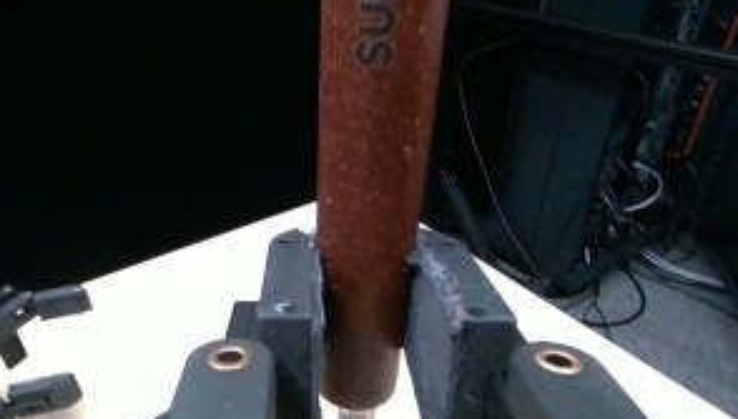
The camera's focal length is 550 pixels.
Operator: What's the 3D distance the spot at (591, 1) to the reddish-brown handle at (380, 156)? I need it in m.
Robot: About 1.36 meters
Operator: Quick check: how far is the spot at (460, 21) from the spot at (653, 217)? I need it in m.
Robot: About 0.83 meters
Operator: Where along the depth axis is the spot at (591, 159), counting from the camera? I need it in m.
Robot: About 1.38 meters
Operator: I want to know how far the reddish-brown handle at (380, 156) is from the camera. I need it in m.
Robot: About 0.08 meters
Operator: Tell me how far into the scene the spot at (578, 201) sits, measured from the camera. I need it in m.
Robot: About 1.44 meters
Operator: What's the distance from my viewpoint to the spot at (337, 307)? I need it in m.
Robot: About 0.09 meters
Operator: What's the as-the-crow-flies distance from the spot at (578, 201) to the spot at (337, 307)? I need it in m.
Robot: About 1.45 meters
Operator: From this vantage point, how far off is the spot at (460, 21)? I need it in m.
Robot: About 1.40 meters
